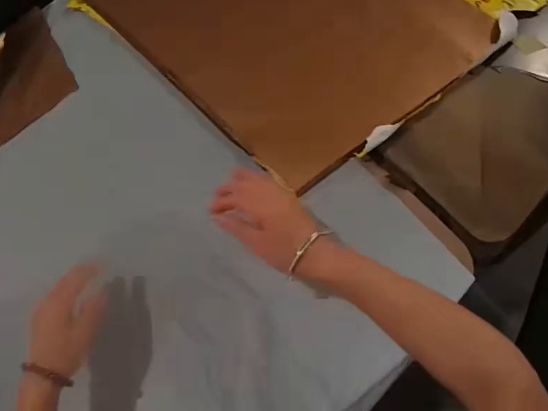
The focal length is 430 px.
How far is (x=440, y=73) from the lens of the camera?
1.944ft

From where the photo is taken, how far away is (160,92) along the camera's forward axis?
60.3 centimetres

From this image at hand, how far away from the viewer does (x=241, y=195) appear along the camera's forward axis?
0.416 m

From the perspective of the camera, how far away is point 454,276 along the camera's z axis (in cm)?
46.4

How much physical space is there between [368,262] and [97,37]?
0.630 metres

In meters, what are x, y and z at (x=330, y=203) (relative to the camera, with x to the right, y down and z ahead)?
(0.067, -0.003, 0.511)

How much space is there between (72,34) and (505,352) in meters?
0.836

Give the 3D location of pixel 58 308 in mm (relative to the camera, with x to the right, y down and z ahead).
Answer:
(-203, 93, 361)

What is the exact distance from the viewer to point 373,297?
1.144ft

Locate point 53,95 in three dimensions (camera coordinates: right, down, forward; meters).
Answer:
(-0.370, -0.194, 0.650)

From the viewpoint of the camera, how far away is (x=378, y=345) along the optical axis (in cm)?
43.1

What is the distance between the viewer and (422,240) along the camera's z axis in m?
0.482

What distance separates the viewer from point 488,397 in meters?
0.271

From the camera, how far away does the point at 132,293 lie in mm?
475
